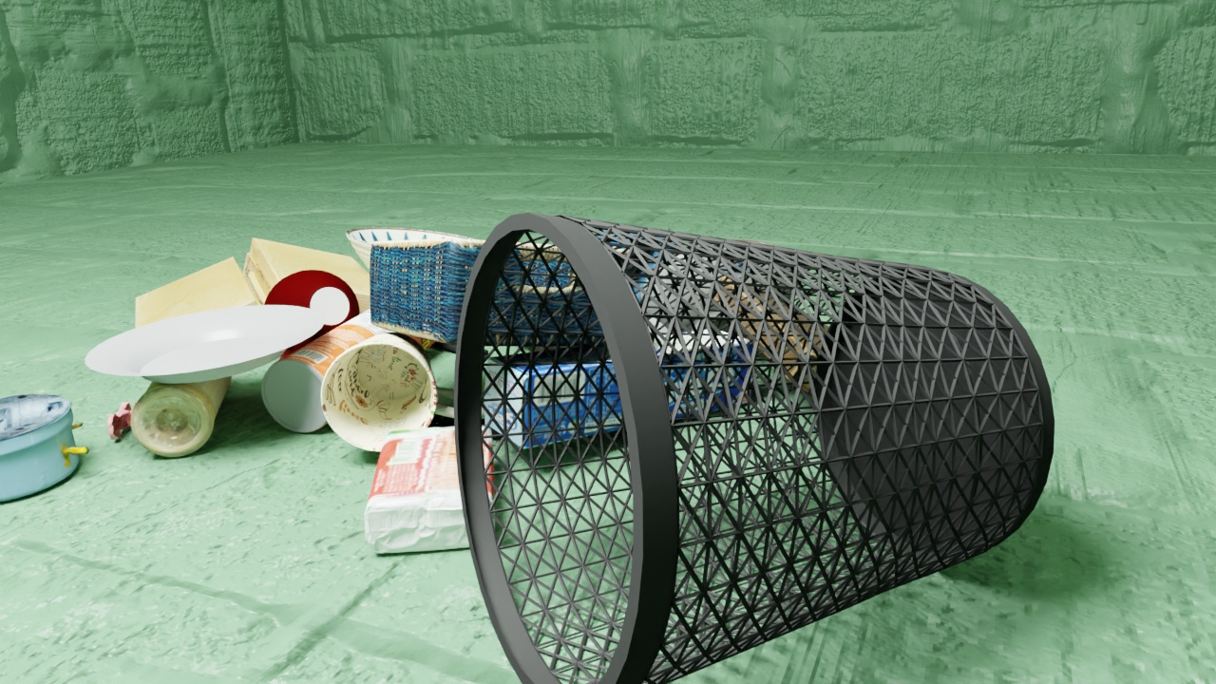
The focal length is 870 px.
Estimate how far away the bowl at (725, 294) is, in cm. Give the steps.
Edge pixels: (634, 289), (819, 297)
True size across the line of sight ≈ 17.4 cm
Size in pixels = √((819 - 634)² + (297 - 289)²) = 185 px
Depth = focal length × true size / size in pixels = 870 × 17.4 / 185 = 81.8 cm
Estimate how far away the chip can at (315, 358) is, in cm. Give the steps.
Edge pixels: (368, 310), (287, 429)
True size across the line of sight ≈ 12.8 cm
Size in pixels = √((368 - 287)² + (429 - 310)²) = 144 px
Depth = focal length × true size / size in pixels = 870 × 12.8 / 144 = 77.3 cm
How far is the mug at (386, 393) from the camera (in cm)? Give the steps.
Edge pixels: (325, 418), (429, 365)
True size across the line of sight ≈ 9.0 cm
Size in pixels = √((429 - 325)² + (418 - 365)²) = 117 px
Depth = focal length × true size / size in pixels = 870 × 9.0 / 117 = 66.9 cm
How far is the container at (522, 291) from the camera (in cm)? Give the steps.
Edge pixels: (370, 311), (596, 312)
True size across the line of sight ≈ 17.2 cm
Size in pixels = √((596 - 370)² + (312 - 311)²) = 226 px
Depth = focal length × true size / size in pixels = 870 × 17.2 / 226 = 66.2 cm
